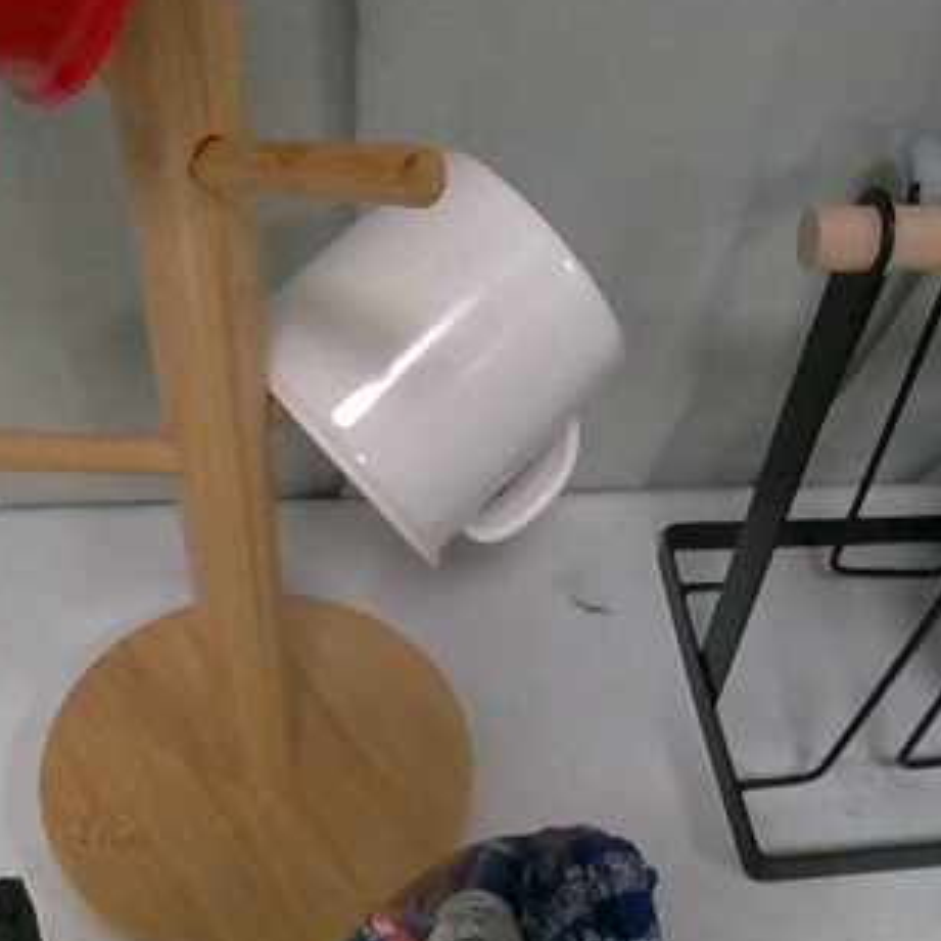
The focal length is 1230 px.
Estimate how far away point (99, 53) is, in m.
0.159
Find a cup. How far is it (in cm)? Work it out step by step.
Location: (442, 344)
Endpoints: (341, 466), (569, 252)
Size in pixels = √((569 − 341)² + (466 − 252)²) = 313 px
True size ≈ 6.5 cm
Distance from the camera = focal length × true size / size in pixels = 1230 × 6.5 / 313 = 25.5 cm
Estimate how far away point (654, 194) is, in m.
0.316
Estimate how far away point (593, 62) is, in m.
0.280
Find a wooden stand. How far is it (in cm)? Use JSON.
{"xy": [259, 764], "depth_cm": 34.0}
